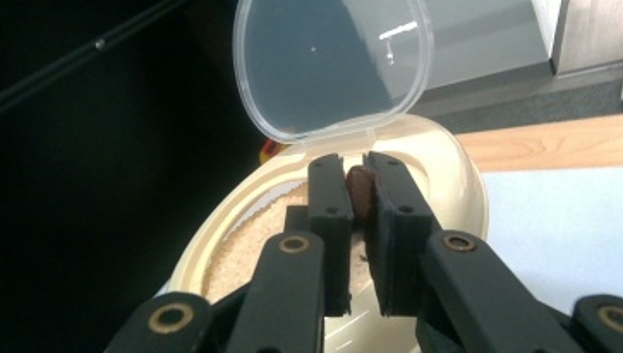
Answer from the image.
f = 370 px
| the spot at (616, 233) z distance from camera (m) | 0.257 |
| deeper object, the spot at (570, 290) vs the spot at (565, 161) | spot at (565, 161) |
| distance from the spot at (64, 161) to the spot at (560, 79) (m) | 1.819 |
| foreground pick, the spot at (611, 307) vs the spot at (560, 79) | spot at (611, 307) |
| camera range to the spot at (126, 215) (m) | 1.156 |
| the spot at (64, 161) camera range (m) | 1.040 |
